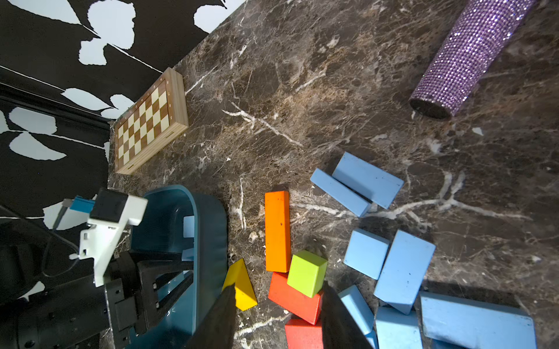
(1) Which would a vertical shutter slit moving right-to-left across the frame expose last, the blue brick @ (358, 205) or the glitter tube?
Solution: the blue brick
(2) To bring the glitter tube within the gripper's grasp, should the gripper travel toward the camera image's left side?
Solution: no
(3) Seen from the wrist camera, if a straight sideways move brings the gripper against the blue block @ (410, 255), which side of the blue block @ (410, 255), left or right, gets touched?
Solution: left
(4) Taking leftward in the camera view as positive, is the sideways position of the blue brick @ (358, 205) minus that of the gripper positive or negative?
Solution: negative
